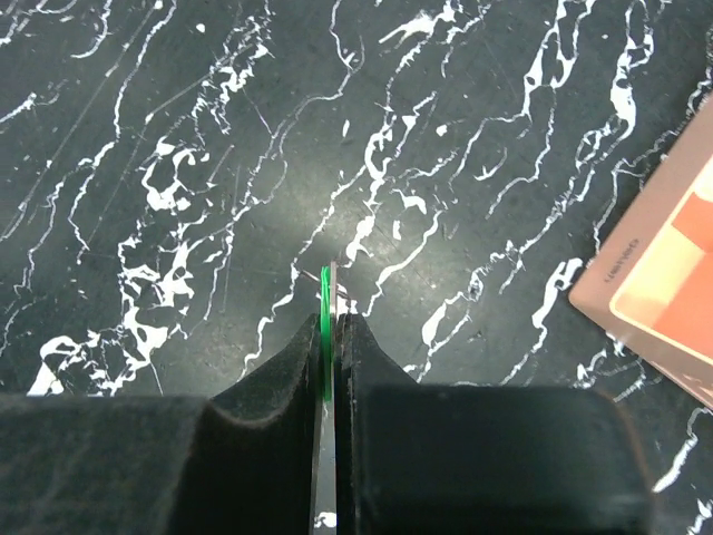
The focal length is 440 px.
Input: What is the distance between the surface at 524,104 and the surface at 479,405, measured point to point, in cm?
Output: 28.3 cm
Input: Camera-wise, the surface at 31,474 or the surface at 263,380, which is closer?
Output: The surface at 31,474
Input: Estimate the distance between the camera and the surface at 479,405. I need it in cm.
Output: 3.4 cm
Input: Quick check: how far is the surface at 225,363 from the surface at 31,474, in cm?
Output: 24.7 cm
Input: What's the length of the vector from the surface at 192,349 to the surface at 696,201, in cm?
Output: 30.8 cm
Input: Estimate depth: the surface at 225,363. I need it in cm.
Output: 26.7 cm
